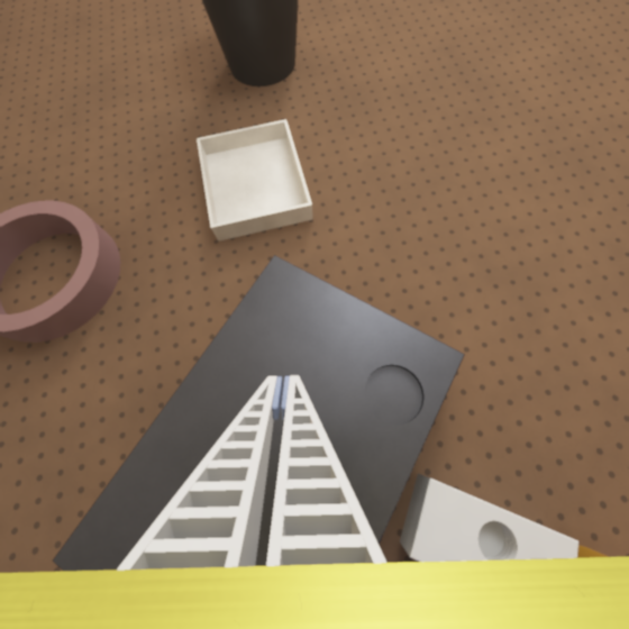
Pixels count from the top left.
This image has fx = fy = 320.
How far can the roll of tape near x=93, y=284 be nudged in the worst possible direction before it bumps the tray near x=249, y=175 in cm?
7.3
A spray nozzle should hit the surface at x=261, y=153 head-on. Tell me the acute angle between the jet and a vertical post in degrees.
0
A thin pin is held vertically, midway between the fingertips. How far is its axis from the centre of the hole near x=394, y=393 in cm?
4.9
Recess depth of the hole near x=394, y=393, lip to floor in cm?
0.3
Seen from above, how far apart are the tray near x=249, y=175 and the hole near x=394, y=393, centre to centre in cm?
18.9
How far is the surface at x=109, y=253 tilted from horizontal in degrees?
90
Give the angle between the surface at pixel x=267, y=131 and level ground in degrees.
89
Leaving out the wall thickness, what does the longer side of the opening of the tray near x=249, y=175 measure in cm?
8.3
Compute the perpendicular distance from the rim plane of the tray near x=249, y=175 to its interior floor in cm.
1.5
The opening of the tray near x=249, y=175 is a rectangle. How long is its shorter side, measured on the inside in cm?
6.9
